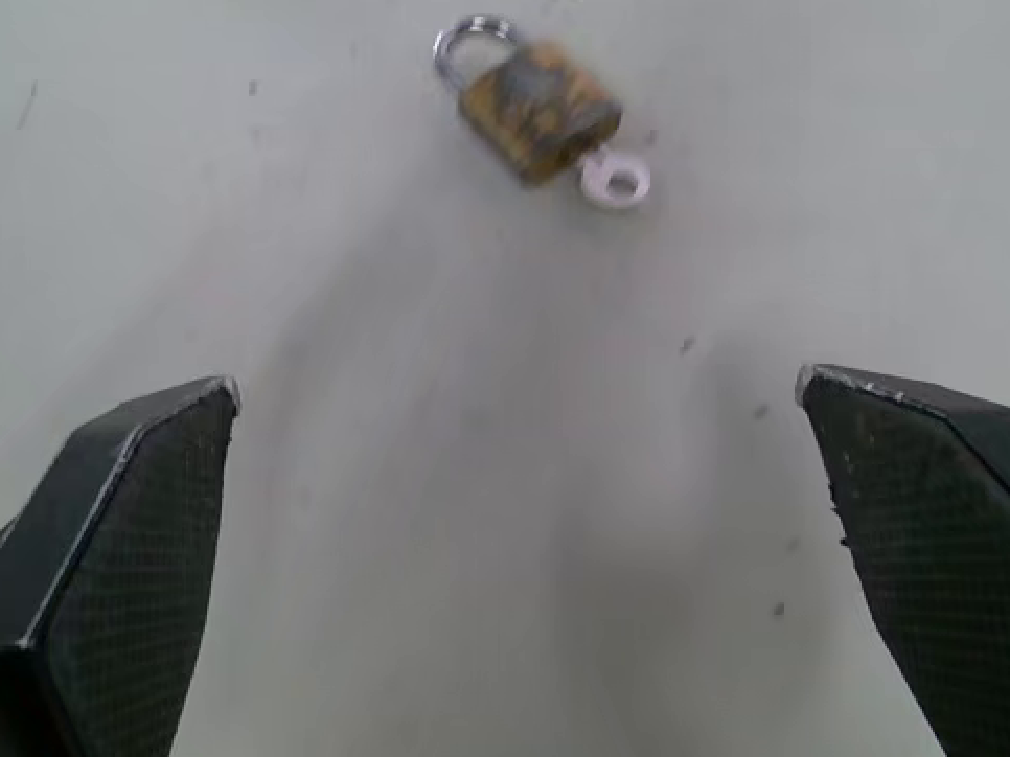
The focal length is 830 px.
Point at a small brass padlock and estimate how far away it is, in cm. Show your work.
Location: (538, 111)
Edges: (476, 133), (563, 51)
Span in pixels = √((563 - 476)² + (133 - 51)²) = 120 px
Real span ≈ 2.3 cm
Distance from the camera = focal length × real span / span in pixels = 830 × 2.3 / 120 = 15.9 cm
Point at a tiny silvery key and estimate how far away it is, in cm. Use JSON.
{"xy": [615, 180], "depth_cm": 14.8}
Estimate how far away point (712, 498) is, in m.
0.119
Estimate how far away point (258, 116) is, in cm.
16.5
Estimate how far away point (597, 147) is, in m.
0.152
